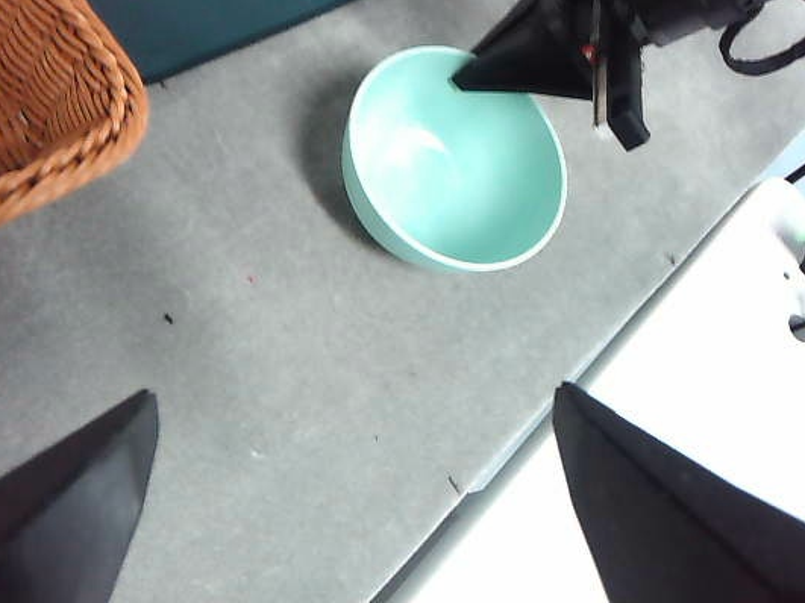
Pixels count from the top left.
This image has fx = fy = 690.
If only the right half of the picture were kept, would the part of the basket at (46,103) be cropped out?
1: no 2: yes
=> 2
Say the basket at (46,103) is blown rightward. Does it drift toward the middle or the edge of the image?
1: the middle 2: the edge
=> 1
